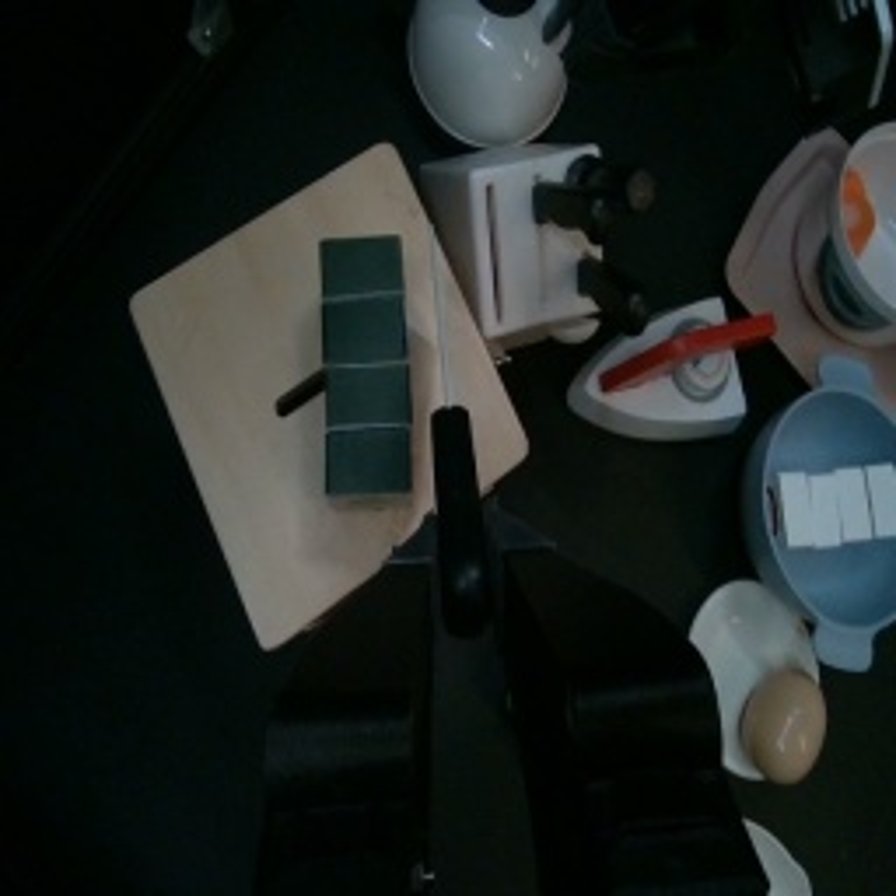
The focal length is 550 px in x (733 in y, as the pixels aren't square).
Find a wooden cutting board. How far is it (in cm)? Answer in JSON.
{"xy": [229, 351], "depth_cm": 26.2}
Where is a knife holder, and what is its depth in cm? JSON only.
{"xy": [530, 229], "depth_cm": 27.6}
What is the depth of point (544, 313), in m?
0.28
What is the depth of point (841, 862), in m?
0.36
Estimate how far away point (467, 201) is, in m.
0.28
